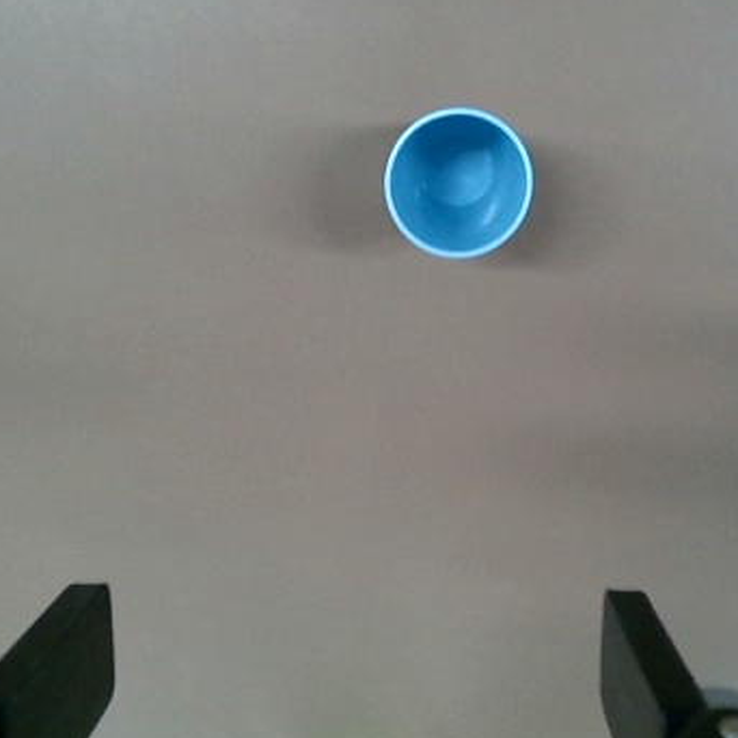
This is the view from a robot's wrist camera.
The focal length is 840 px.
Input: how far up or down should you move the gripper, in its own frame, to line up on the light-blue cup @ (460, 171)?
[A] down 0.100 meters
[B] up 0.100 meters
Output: B
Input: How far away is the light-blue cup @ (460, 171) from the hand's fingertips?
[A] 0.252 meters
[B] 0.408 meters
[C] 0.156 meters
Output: B
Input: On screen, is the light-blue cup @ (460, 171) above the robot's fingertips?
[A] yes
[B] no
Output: A
